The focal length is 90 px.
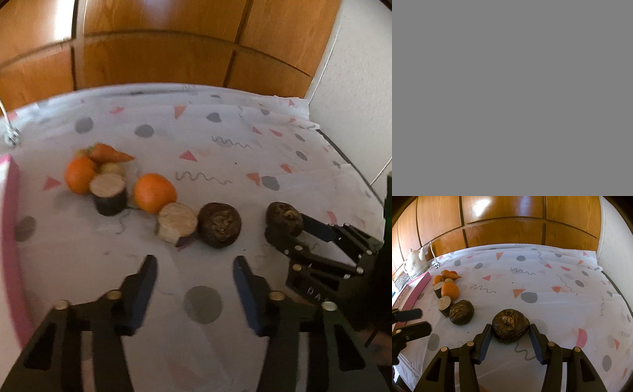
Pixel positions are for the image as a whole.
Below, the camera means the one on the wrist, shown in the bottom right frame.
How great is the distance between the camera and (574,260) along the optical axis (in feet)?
0.842

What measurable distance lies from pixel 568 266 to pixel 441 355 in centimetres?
37.1

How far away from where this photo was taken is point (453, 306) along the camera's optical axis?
4.98 inches

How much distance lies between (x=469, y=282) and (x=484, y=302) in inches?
3.45

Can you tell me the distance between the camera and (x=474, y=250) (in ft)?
1.252

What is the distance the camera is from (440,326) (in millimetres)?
121

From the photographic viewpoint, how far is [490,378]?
0.075 meters

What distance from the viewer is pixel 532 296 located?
0.543 ft

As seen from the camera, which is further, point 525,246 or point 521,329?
point 525,246

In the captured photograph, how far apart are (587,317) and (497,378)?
0.170 m

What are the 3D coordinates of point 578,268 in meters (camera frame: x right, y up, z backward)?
(0.254, 0.123, -0.258)

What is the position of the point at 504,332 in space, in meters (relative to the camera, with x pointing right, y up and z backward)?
(-0.007, -0.034, -0.098)

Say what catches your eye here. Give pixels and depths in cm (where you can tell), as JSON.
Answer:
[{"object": "patterned tablecloth", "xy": [542, 289], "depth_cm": 17.9}, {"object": "white wall", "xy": [610, 241]}, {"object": "cable plug", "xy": [436, 264]}, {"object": "pink-edged flat box", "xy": [420, 285]}, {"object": "white kettle", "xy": [416, 265]}, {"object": "dark round tuber", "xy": [509, 325], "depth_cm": 10.0}]

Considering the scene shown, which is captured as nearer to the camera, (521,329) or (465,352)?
(465,352)

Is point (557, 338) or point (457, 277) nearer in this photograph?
point (557, 338)

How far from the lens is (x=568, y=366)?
0.052 metres

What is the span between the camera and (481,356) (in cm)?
6.7

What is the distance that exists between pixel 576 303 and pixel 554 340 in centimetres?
9.5
